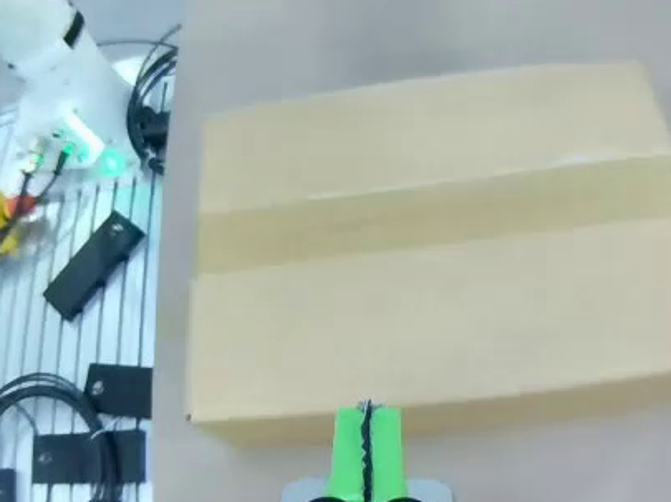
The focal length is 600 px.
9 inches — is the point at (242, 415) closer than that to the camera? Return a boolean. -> false
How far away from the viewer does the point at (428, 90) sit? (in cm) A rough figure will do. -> approx. 44 centimeters
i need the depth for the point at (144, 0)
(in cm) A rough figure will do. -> approx. 225 centimeters
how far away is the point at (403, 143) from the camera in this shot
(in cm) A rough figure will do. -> approx. 42 centimeters
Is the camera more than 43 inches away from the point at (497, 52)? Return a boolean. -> false
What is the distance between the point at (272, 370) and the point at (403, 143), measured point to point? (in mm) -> approx. 183 millimeters
